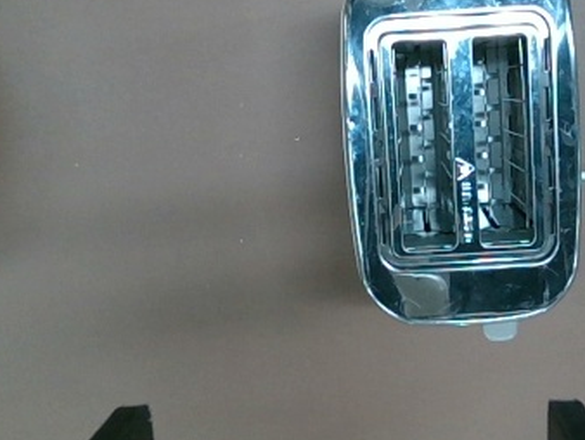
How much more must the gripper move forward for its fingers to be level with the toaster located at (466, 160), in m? 0.281m
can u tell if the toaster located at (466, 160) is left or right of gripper Right
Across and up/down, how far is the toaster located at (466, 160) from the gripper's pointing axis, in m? Right 0.060m; up 0.034m
